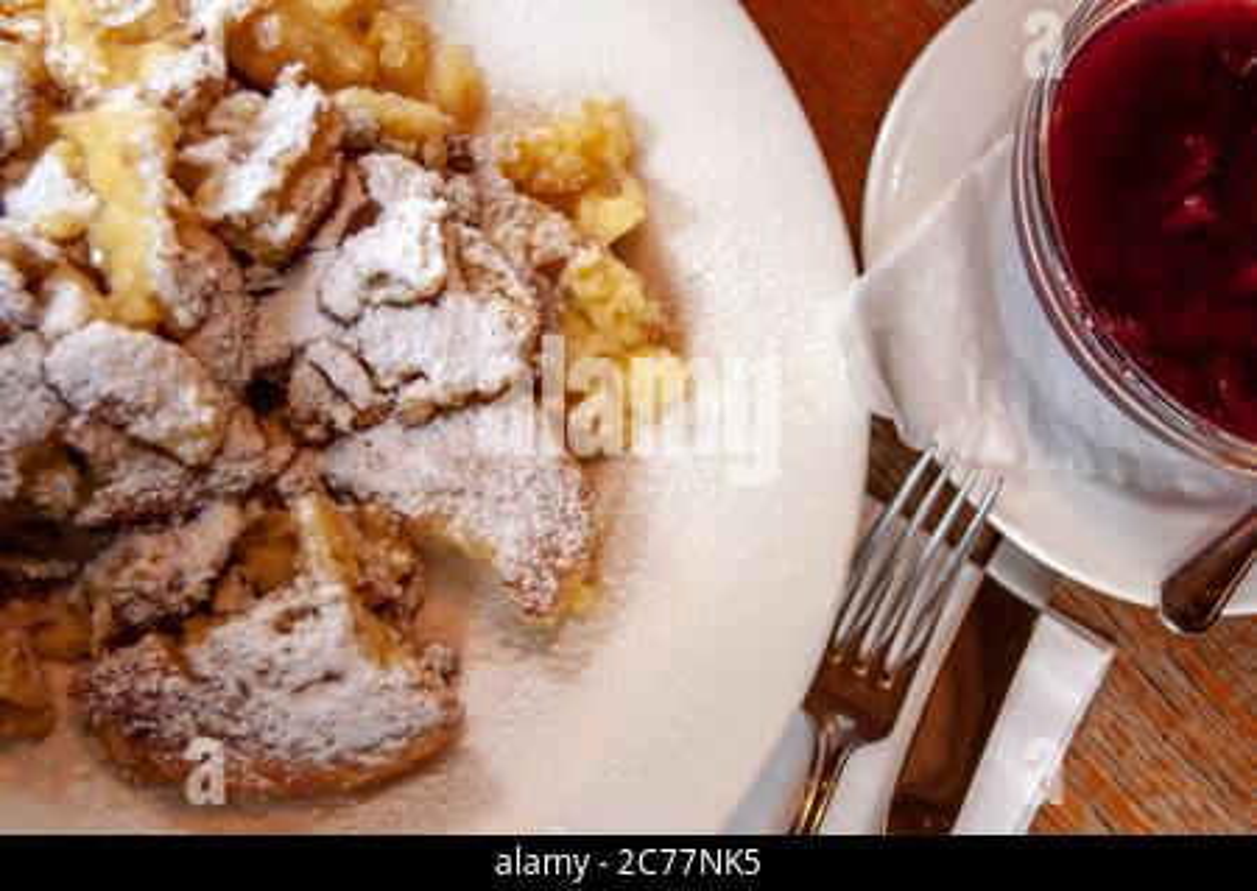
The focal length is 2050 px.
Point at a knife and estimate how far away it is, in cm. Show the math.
Location: (967, 696)
Endpoints: (912, 833), (1026, 557)
Apparent size = √((1026 − 912)² + (833 − 557)²) = 299 px
Actual size ≈ 7.4 cm
Depth = focal length × actual size / apparent size = 2050 × 7.4 / 299 = 50.7 cm
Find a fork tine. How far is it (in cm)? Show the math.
Location: (920, 573)
Endpoints: (872, 663), (973, 473)
Apparent size = √((973 − 872)² + (663 − 473)²) = 215 px
Actual size ≈ 5.2 cm
Depth = focal length × actual size / apparent size = 2050 × 5.2 / 215 = 49.6 cm
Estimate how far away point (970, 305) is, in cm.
49.7
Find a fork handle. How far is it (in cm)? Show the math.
Location: (825, 772)
Endpoints: (803, 833), (844, 719)
Apparent size = √((844 − 803)² + (833 − 719)²) = 121 px
Actual size ≈ 2.9 cm
Depth = focal length × actual size / apparent size = 2050 × 2.9 / 121 = 49.1 cm
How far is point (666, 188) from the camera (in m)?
0.49
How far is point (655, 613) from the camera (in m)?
0.47
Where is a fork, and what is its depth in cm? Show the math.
Location: (886, 627)
Endpoints: (797, 833), (956, 462)
Apparent size = √((956 − 797)² + (833 − 462)²) = 404 px
Actual size ≈ 9.8 cm
Depth = focal length × actual size / apparent size = 2050 × 9.8 / 404 = 49.7 cm
